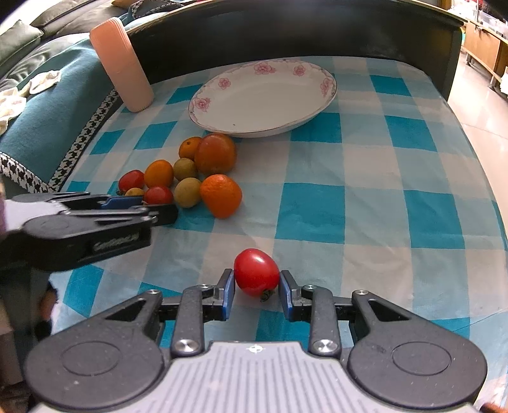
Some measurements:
Input: If the arm picks up objects in order from the right of the image to the left, which does it grab first, the lone tomato at pixel (257, 272) or the ribbed pink cylinder at pixel (122, 65)?
Output: the lone tomato
Input: Quick one: tapping the ribbed pink cylinder at pixel (122, 65) to move it farther from the lone tomato at pixel (257, 272). left or right side, as seen in the image?
Output: right
Input: Which of the ribbed pink cylinder at pixel (122, 65) or the lone tomato at pixel (257, 272) has the larger y coordinate if y increases upward in the image?
Output: the ribbed pink cylinder
Input: Under the convention that brightness falls off with distance from the lens in a depth image, which object shows up more dimly, the ribbed pink cylinder at pixel (122, 65) or the lone tomato at pixel (257, 272)?
Output: the ribbed pink cylinder
Input: Does the ribbed pink cylinder at pixel (122, 65) fall short of being as close to the camera as the lone tomato at pixel (257, 272)?
Output: yes
